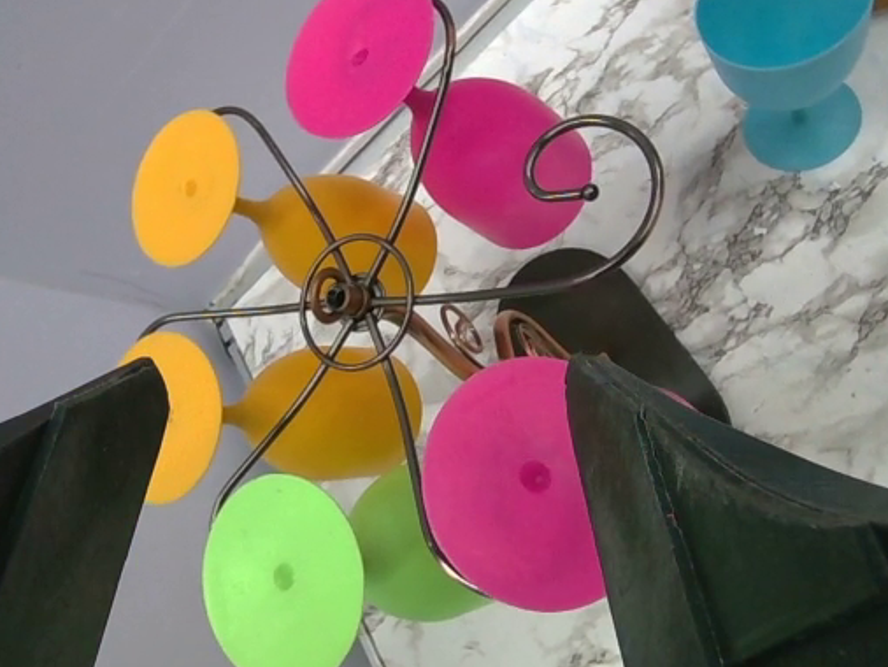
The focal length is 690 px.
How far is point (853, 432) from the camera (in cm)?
44.2
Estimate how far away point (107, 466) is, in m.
0.12
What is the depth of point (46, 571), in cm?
9.7
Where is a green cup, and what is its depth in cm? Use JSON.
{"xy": [409, 583], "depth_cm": 30.6}
